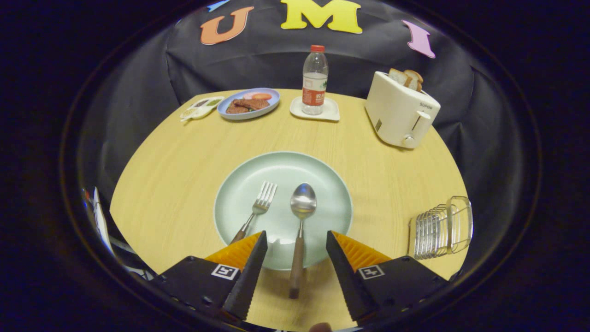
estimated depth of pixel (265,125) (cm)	36.4
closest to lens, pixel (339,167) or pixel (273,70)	pixel (339,167)
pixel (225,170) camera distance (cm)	26.7
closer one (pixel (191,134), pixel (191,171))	pixel (191,171)
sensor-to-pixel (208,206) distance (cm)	21.6
